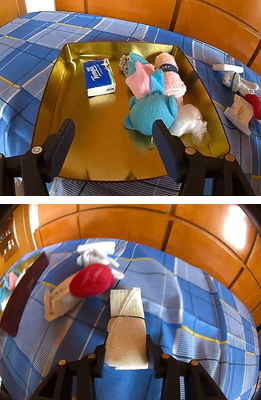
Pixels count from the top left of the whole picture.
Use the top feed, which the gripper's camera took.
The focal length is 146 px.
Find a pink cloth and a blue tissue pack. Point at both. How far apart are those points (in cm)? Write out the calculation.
Pink cloth: at (141, 79), depth ≈ 22.6 cm
Blue tissue pack: at (100, 77), depth ≈ 26.3 cm
Gap across the image ≈ 6.9 cm
Depth gap = 26.3 - 22.6 = 3.7 cm
Distance = √(gap across the image² + depth gap²) = √(6.9² + 3.7²) = 7.8 cm
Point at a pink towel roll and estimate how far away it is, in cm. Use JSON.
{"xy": [172, 75], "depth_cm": 25.9}
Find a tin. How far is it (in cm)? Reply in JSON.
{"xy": [105, 144], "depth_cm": 20.8}
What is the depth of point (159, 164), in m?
0.18
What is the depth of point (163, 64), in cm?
29.1
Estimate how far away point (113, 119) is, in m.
0.24
